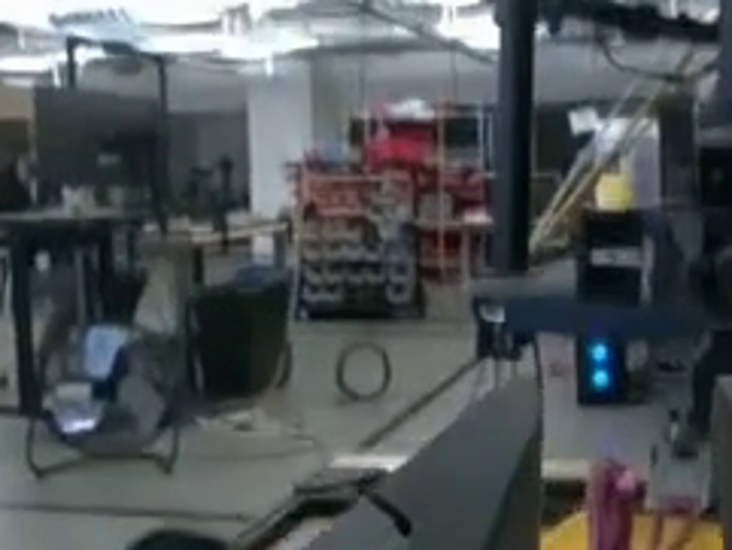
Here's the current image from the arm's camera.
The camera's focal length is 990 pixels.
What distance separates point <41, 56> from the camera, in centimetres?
Its depth is about 582.9 centimetres.
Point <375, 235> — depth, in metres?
Approximately 5.122 metres.
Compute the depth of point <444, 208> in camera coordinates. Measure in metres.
The depth is 5.135 metres.
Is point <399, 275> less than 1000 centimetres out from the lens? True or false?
true
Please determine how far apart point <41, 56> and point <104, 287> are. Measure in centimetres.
It comes to 224.3 centimetres.
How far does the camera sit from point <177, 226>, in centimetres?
Close to 431.5 centimetres.
